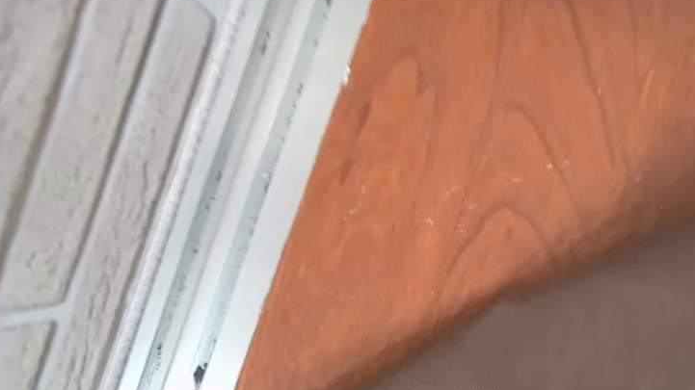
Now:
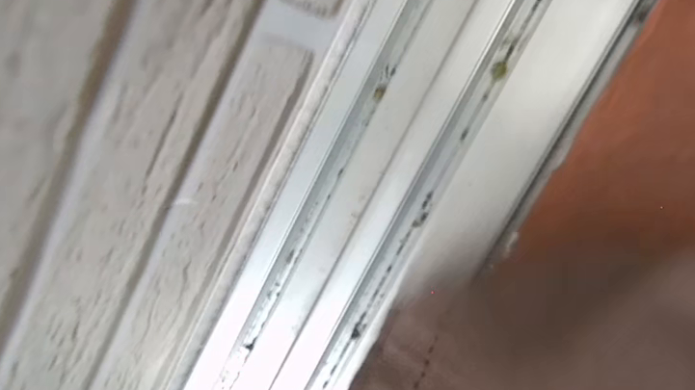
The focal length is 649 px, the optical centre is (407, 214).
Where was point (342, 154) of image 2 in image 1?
[252, 77]
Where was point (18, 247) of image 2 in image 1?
[55, 79]
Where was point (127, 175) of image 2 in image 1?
[113, 57]
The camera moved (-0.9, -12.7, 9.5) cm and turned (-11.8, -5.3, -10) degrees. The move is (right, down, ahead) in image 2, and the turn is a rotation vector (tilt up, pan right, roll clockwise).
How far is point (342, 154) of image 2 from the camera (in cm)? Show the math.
In image 1: (252, 77)
Lens distortion: small, but non-square pixels can throw off triangulation
Depth by eye ~ 23.2 cm
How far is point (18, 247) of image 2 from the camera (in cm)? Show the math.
In image 1: (55, 79)
Lens distortion: small, but non-square pixels can throw off triangulation
Depth by eye ~ 14.8 cm
